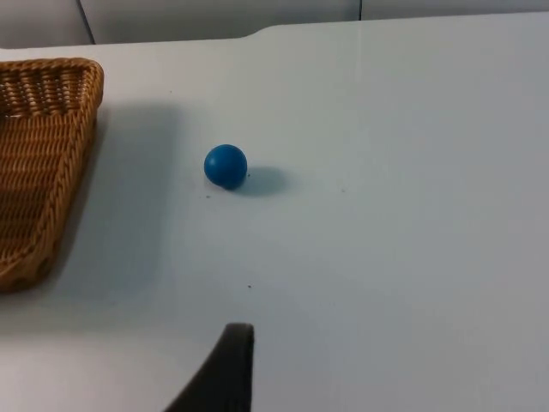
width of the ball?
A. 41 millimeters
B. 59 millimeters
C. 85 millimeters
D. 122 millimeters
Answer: A
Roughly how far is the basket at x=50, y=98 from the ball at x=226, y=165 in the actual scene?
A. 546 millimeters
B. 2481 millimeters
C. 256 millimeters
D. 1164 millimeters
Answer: C
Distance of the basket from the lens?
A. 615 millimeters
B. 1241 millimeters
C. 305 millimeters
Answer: A
